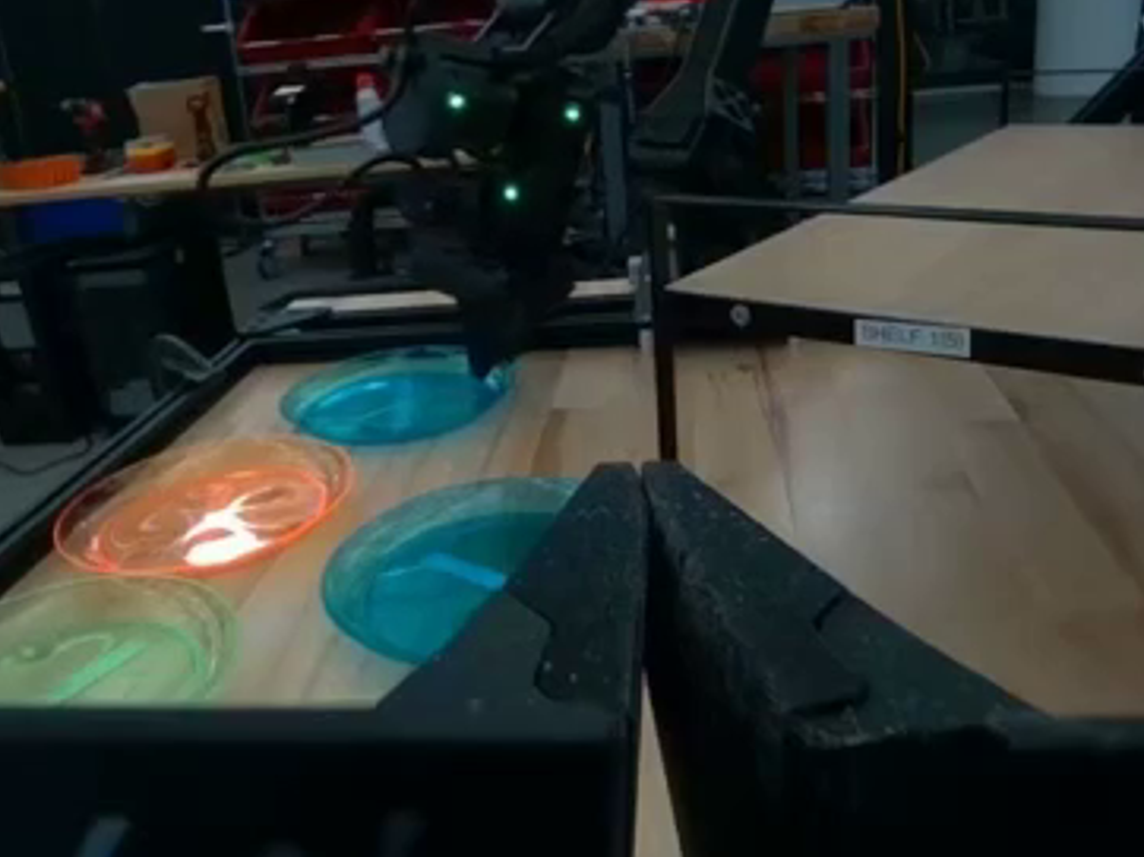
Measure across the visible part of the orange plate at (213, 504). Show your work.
Physical size ≈ 15.9 cm
Edges: (59, 533), (352, 484)
Apparent size = √((352 - 59)² + (533 - 484)²) = 297 px
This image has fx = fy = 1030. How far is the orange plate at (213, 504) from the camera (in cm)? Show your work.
Distance from the camera = focal length · physical size / apparent size = 1030 · 15.9 / 297 = 55.1 cm
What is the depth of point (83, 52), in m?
4.370
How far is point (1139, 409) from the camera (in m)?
0.573
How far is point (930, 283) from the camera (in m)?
0.344
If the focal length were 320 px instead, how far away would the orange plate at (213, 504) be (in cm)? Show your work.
Distance from the camera = focal length · physical size / apparent size = 320 · 15.9 / 297 = 17.1 cm
